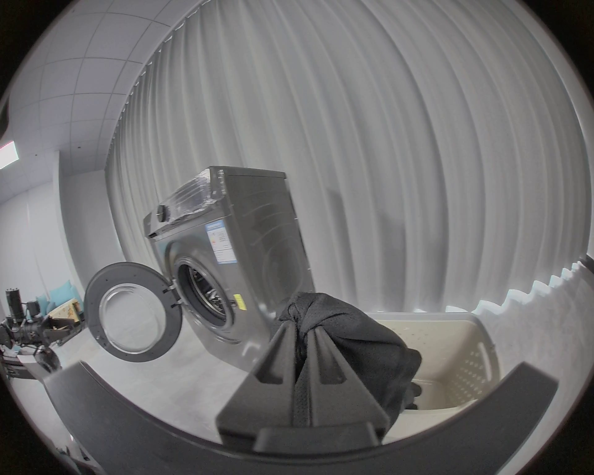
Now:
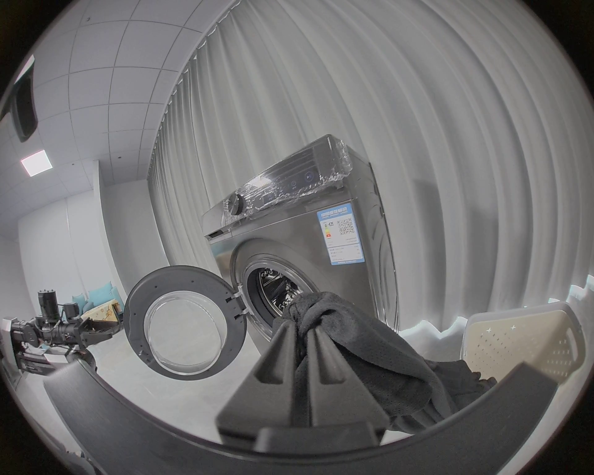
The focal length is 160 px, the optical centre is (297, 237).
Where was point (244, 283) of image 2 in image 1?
[176, 277]
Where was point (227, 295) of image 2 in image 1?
[164, 287]
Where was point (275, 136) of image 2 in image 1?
[215, 143]
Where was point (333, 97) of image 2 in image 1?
[265, 109]
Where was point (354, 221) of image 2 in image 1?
[226, 233]
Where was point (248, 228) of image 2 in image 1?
[172, 233]
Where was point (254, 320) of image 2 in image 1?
[189, 309]
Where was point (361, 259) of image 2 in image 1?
[234, 260]
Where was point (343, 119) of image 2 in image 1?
[271, 130]
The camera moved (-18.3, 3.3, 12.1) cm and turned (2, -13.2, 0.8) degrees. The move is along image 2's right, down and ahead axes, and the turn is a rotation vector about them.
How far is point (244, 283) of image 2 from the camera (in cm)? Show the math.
Same point in image 1: (176, 277)
Lens distortion: too large to triangulate
Estimated depth ≈ 55.2 cm
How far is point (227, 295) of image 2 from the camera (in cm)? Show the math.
Same point in image 1: (164, 287)
Lens distortion: too large to triangulate
Estimated depth ≈ 55.2 cm
